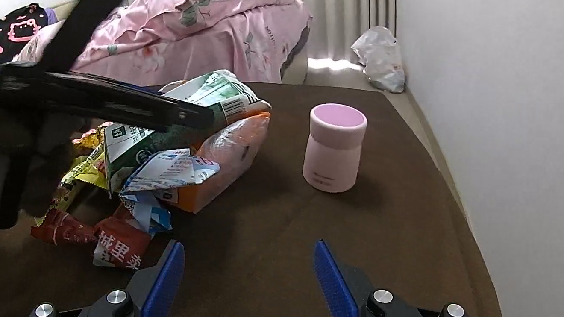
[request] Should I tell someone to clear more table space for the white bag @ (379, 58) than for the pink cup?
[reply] yes
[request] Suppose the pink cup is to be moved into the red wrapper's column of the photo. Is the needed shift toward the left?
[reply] yes
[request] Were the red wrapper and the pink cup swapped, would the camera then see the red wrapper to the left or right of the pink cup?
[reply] right
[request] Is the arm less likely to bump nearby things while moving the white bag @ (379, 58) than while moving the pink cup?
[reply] no
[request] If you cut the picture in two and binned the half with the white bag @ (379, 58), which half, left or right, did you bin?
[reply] right
